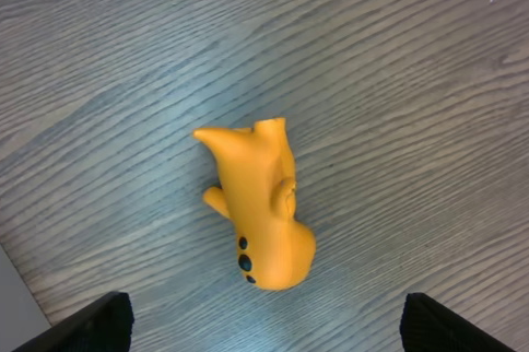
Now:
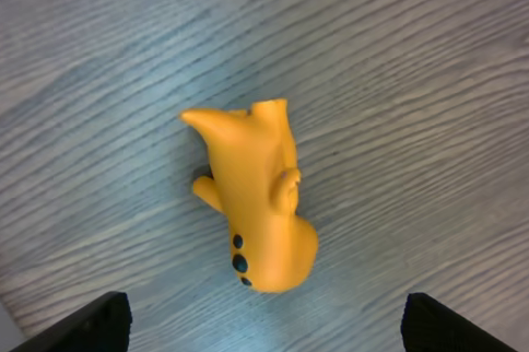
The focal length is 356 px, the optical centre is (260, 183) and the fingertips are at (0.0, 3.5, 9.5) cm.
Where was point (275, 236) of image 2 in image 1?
[275, 238]
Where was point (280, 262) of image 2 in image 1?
[281, 262]
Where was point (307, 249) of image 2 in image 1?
[306, 251]
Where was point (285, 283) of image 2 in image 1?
[286, 281]
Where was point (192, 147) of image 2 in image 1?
[203, 161]
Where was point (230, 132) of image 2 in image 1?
[235, 148]
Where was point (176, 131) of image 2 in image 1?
[189, 147]
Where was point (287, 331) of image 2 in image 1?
[291, 330]
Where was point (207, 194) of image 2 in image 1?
[216, 202]
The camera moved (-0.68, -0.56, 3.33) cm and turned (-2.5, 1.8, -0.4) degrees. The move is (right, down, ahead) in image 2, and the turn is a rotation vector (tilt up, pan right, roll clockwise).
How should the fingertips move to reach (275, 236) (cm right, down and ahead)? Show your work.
Match in image 1: (275, 238)
Lens distortion: small
Without the rotation = (275, 238) rotated by (2.5, -1.8, 0.4) degrees = (263, 222)
Parallax in y = 222 − 236 = -14 px
Pixels from centre = 222 − 183 = 39 px
Depth = (focal length × move down − pixels from centre × move ahead) / parallax = (356 × (-0.56) − 39 × 3.33) / (-14) = (-199.36 − 129.87) / (-14) = -329.23 / (-14) = 23.5 cm
Right of the camera = (x − centre x) × depth / focal length = (275 − 260) × 23.5 / 356 = 1.0 cm
Down from the camera = (y − centre y) × depth / focal length = (236 − 183) × 23.5 / 356 = 3.5 cm
From the fingertips = (right, down, depth) − fingertips = (1.0, 3.5, 23.5) − (0.0, 3.5, 9.5) = (1.0, 0.0, 14.0) cm
Between the fingers? no
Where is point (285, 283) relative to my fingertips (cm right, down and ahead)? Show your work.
Match in image 1: (286, 281)
Lens distortion: small
Without the rotation = (286, 281) rotated by (2.5, -1.8, 0.4) degrees = (274, 264)
Parallax in y = 264 − 283 = -19 px
Pixels from centre = 264 − 183 = 81 px
Depth = (focal length × move down − pixels from centre × move ahead) / parallax = (356 × (-0.56) − 81 × 3.33) / (-19) = (-199.36 − 269.73) / (-19) = -469.09 / (-19) = 24.7 cm
Right of the camera = (x − centre x) × depth / focal length = (285 − 260) × 24.7 / 356 = 1.7 cm
Down from the camera = (y − centre y) × depth / focal length = (283 − 183) × 24.7 / 356 = 6.9 cm
From the fingertips = (right, down, depth) − fingertips = (1.7, 6.9, 24.7) − (0.0, 3.5, 9.5) = (1.7, 3.4, 15.2) cm
Between the fingers? no
